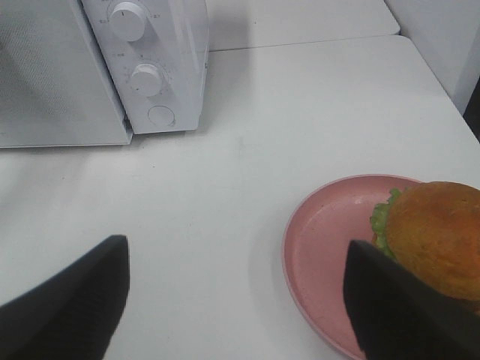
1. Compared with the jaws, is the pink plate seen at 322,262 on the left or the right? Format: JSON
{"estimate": "right"}
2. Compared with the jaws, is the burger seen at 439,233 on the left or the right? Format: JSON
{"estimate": "right"}
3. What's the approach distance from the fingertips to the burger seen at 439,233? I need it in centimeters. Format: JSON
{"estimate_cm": 16.1}
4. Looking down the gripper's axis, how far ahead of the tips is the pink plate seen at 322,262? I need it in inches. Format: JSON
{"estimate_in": 8.6}
